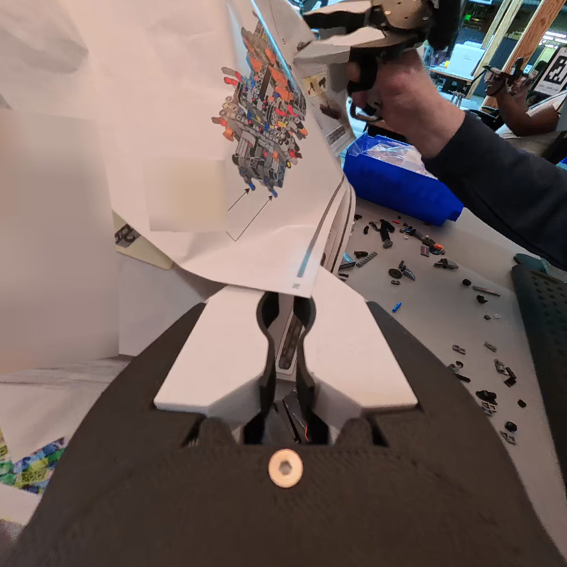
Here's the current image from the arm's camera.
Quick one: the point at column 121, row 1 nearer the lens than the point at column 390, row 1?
yes
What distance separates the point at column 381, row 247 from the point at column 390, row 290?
12.3 cm
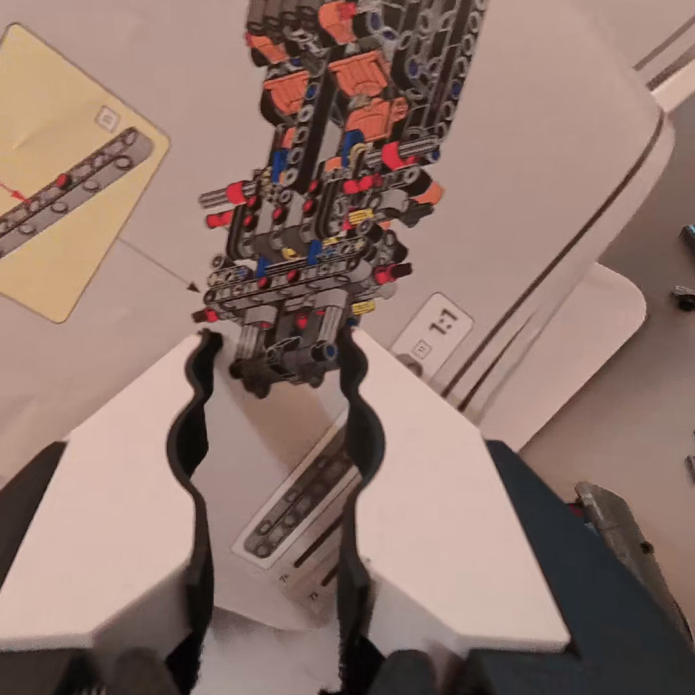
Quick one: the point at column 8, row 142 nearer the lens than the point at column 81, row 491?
no
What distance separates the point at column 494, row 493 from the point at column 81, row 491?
6.6 cm
